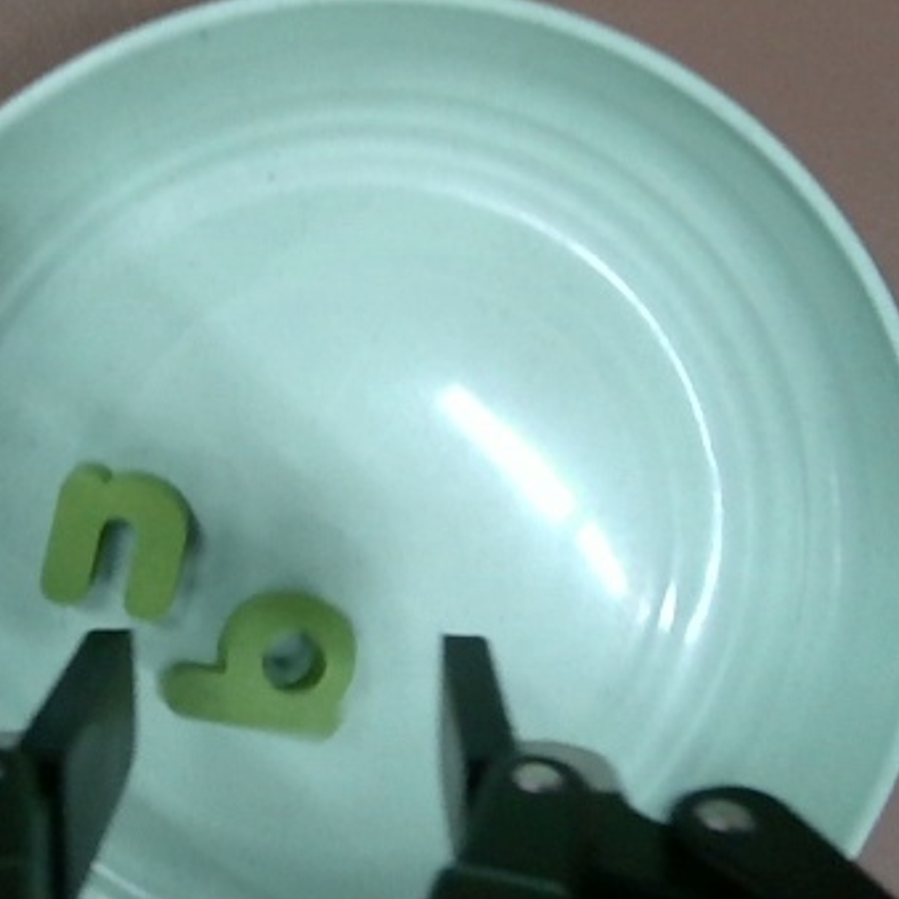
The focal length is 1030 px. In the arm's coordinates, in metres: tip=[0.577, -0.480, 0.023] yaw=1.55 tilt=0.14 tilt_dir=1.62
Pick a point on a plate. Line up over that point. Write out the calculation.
Plate: pixel (486, 332)
Spot straight below the gripper: (277, 666)
Offset right in the picture ≈ 0.041 m
Offset up in the picture ≈ 0.059 m
Picture right, in the arm's axes = (cos(yaw), sin(yaw)) = (cos(1.55), sin(1.55)) = (0.021, 1.000)
Picture up, in the arm's axes = (-sin(yaw), cos(yaw)) = (-1.000, 0.021)
Move = offset right * picture right + offset up * picture up = 0.041 * (0.021, 1.000) + 0.059 * (-1.000, 0.021) = (-0.058, 0.042) m
Target = tip + move = (0.577, -0.480) + (-0.058, 0.042) = (0.519, -0.438) m
Length of the move = sqrt((-0.058)^2 + 0.042^2) = 0.072 m
Lined up to begin with (within 0.02 m)? 0.072 >= 0.02, so no
